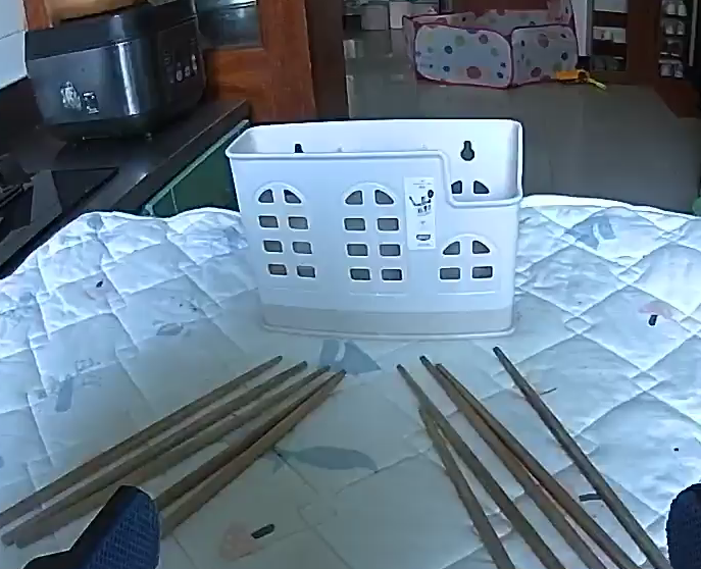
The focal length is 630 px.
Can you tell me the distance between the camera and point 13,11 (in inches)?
46.00

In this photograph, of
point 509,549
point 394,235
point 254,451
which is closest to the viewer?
point 509,549

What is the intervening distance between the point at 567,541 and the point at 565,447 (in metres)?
0.068

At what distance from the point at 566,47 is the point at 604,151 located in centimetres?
150.5

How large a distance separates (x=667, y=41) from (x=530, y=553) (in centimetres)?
443.7

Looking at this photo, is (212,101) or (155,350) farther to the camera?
(212,101)

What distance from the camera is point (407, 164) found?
385 millimetres

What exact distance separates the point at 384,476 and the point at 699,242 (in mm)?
373

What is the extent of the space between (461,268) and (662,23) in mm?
4271

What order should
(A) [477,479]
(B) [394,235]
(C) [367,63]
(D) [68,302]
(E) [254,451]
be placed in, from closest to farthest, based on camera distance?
(A) [477,479], (E) [254,451], (B) [394,235], (D) [68,302], (C) [367,63]

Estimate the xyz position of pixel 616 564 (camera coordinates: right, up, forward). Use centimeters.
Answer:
(13.2, -14.1, 27.3)

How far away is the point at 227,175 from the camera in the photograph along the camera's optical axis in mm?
1127

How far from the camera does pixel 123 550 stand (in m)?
0.097

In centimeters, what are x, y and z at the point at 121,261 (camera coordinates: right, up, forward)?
(-23.1, 2.5, 60.6)

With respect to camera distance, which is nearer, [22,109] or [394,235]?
[394,235]

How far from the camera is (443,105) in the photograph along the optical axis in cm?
360.8

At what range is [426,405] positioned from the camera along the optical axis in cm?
39.1

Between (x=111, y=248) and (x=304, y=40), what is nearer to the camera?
(x=111, y=248)

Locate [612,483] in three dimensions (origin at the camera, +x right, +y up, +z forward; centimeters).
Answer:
(14.6, -11.2, 31.8)

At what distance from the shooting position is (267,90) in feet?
4.025

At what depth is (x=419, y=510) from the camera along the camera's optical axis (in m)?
0.322

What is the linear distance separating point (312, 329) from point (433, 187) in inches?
5.80

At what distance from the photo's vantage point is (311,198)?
1.351 feet
